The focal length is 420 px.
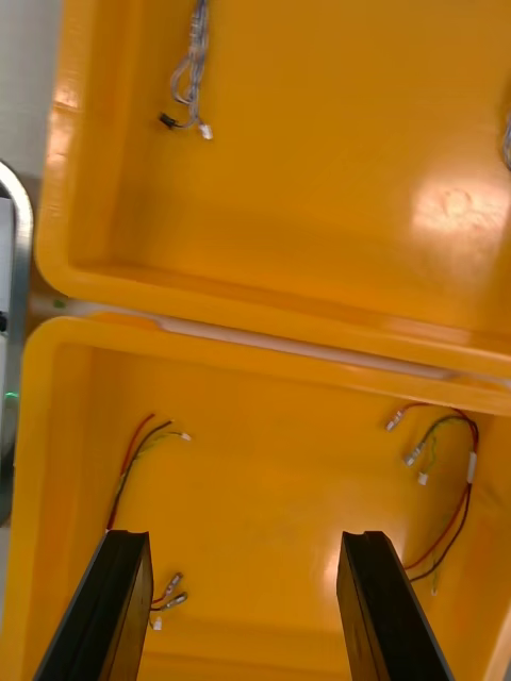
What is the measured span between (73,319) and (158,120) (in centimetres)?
14.0

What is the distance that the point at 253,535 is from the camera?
329 millimetres

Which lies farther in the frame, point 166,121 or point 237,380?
point 237,380

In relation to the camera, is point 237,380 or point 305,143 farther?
point 237,380

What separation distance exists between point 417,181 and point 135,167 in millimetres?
188

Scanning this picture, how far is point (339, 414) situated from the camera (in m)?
0.313

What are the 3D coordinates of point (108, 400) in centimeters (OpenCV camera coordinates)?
(-9.9, 4.3, 30.2)

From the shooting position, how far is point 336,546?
0.336m

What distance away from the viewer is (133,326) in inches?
9.04

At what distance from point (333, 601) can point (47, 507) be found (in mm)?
243

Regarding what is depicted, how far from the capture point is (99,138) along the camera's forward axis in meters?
0.235

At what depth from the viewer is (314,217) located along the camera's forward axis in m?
0.283

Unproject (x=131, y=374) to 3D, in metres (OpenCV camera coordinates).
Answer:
(-0.081, 0.024, 0.298)

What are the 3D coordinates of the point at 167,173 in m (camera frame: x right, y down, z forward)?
(-0.051, -0.108, 0.273)

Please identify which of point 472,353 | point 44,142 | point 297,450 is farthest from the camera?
point 297,450

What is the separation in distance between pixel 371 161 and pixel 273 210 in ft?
0.237

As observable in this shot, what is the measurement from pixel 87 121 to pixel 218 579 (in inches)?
13.12

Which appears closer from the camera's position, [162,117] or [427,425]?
[162,117]

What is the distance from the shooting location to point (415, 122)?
0.274 m

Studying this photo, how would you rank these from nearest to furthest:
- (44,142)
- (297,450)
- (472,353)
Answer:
1. (472,353)
2. (44,142)
3. (297,450)

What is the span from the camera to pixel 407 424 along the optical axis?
0.316 m

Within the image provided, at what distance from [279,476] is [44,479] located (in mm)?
164

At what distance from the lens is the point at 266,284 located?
0.291m
